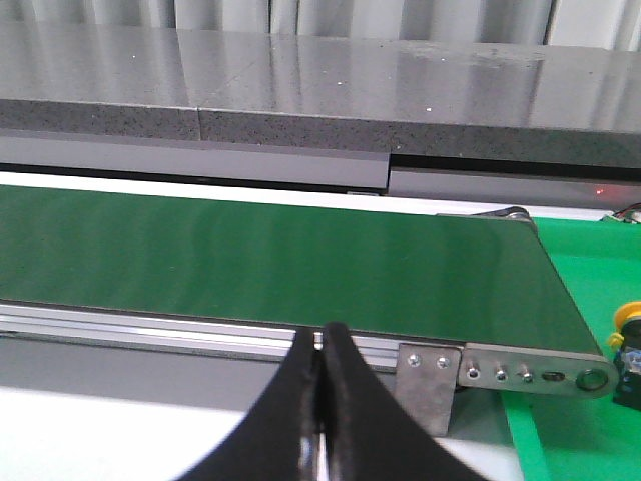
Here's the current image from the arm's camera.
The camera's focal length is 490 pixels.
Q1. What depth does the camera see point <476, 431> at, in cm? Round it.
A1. approx. 30 cm

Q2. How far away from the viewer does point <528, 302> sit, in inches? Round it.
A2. approx. 12 in

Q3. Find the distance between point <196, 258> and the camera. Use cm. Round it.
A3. approx. 34 cm

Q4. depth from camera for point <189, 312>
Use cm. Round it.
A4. approx. 29 cm

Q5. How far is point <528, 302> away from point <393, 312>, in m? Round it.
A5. approx. 0.09 m

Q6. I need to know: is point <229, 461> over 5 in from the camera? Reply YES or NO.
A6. NO

